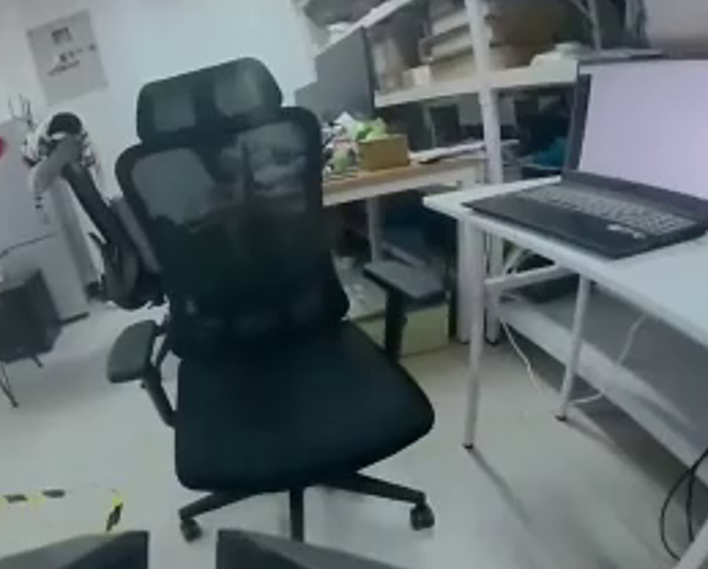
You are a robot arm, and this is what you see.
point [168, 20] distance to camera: 8 ft
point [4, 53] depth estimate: 7 ft
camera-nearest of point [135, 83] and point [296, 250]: Point [296, 250]
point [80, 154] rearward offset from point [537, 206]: 2 ft
